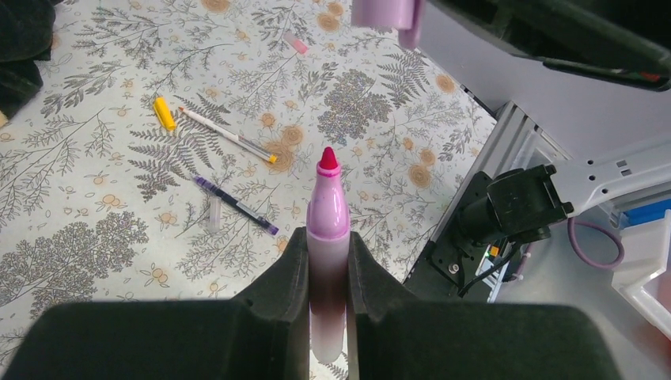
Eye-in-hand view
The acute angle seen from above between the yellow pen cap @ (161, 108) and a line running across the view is 58 degrees.
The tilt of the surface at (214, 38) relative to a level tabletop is 0 degrees.
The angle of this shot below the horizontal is 59 degrees.
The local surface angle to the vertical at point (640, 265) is 3 degrees.
